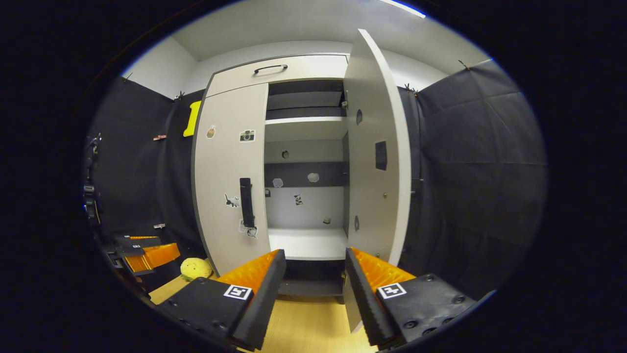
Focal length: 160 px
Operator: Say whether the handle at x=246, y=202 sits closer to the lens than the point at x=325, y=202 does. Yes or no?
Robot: Yes
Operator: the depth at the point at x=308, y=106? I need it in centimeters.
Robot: Its depth is about 56.8 cm.
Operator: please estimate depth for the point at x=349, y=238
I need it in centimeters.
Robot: Roughly 34.2 cm.
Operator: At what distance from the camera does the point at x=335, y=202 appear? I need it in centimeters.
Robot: Somewhere near 59.0 cm.
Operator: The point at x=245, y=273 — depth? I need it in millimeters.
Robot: I'd say 91 mm.
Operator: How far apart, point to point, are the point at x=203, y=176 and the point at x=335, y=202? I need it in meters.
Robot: Around 0.461 m.
